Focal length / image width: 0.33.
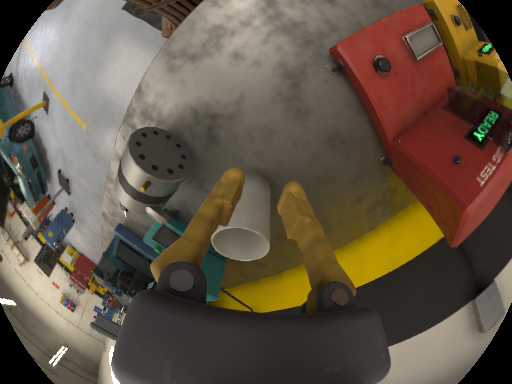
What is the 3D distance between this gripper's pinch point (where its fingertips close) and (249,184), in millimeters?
171

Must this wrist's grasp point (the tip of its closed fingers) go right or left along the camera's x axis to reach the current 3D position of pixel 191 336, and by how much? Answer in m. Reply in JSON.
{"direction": "left", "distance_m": 0.020}

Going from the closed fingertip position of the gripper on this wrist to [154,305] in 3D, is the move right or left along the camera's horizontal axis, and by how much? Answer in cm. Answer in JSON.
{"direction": "left", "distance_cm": 3.1}

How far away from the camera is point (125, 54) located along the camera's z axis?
726 mm

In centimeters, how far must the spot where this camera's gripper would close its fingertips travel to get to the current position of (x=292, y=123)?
19.5

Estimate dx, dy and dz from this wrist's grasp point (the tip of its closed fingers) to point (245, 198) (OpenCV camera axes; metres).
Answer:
(-0.022, 0.011, 0.137)

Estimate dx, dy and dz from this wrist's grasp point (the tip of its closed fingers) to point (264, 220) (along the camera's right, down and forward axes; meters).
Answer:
(0.008, 0.045, 0.122)

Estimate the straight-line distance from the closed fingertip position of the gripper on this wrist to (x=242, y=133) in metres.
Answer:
0.19

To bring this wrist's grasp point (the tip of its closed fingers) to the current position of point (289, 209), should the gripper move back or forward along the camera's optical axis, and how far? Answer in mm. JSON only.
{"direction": "back", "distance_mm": 19}

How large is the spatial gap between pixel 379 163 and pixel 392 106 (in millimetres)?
149

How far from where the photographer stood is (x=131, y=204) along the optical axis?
0.810 feet

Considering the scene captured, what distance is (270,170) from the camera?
1.112 feet

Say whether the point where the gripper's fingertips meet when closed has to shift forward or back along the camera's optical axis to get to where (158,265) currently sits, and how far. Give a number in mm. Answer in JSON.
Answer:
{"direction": "back", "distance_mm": 82}

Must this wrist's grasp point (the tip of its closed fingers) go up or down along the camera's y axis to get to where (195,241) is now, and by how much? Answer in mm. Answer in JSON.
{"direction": "down", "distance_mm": 23}

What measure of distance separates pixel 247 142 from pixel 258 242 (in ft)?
0.61

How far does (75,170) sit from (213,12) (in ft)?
9.71

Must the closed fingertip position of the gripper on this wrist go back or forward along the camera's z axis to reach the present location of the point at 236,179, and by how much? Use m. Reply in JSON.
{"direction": "back", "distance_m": 0.019}

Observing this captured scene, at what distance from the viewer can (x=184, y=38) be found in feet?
0.60

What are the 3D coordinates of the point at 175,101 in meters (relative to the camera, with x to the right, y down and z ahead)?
(-0.151, -0.170, 0.259)

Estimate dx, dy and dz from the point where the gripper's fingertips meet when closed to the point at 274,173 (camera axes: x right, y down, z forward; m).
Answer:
(0.033, -0.037, 0.207)
